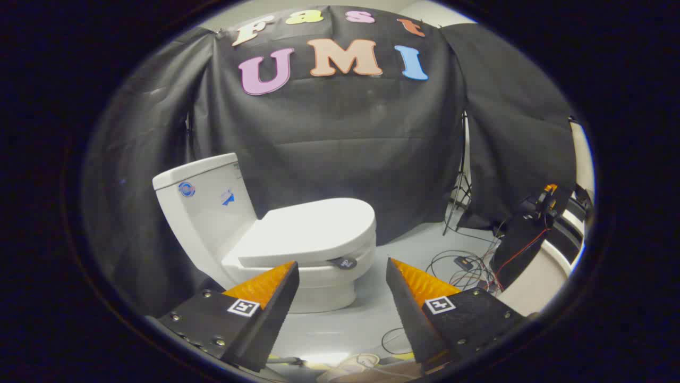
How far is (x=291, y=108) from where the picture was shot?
0.695 metres

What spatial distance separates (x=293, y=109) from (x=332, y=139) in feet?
0.858

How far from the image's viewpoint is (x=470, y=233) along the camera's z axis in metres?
1.005

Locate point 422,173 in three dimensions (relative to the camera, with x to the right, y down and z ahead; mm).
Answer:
(430, -160, 884)

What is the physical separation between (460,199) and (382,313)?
1139 mm

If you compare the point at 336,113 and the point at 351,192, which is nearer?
the point at 336,113

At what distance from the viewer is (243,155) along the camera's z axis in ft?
2.547

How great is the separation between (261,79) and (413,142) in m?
0.874

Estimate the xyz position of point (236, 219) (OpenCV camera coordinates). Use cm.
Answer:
(-34.9, 7.9, 48.0)

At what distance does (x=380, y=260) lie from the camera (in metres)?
0.913

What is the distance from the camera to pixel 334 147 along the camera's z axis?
788 millimetres

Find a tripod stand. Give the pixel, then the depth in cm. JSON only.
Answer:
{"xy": [461, 197], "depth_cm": 117.0}

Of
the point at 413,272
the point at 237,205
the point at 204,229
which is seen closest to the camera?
the point at 413,272

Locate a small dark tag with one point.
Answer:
[345,263]

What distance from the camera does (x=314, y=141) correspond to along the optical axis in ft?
2.529

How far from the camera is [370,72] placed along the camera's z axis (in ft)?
2.049

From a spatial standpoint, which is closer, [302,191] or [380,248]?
[302,191]

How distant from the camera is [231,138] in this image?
727 millimetres

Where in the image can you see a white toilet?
(297, 250)

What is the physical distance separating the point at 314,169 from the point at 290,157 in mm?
134
